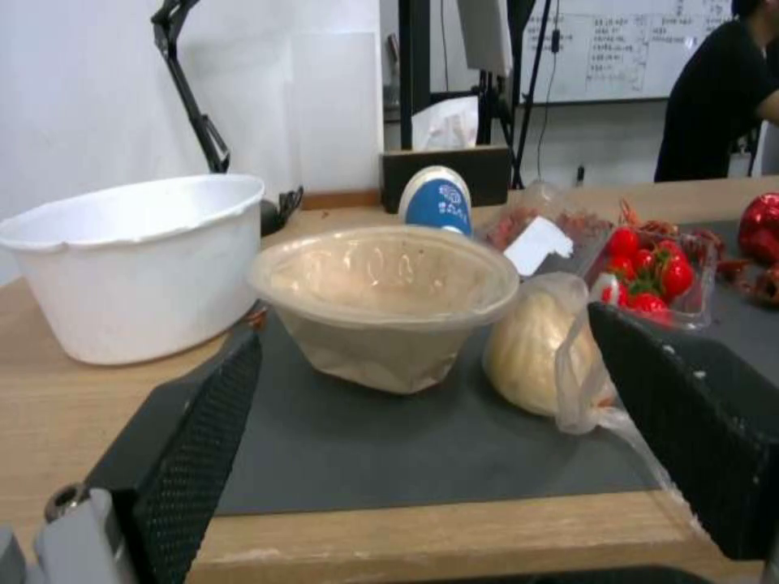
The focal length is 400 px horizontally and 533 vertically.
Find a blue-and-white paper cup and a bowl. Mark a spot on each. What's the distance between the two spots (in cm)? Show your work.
Blue-and-white paper cup: pixel (436, 195), depth ≈ 42.8 cm
Bowl: pixel (380, 321), depth ≈ 21.9 cm
Gap in the image plane ≈ 10.8 cm
Depth gap = 42.8 − 21.9 = 20.9 cm
Total distance = √(gap in the image plane² + depth gap²) = √(10.8² + 20.9²) = 23.5 cm
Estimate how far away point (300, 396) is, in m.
0.287
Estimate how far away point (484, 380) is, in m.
0.292
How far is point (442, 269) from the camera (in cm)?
31.8
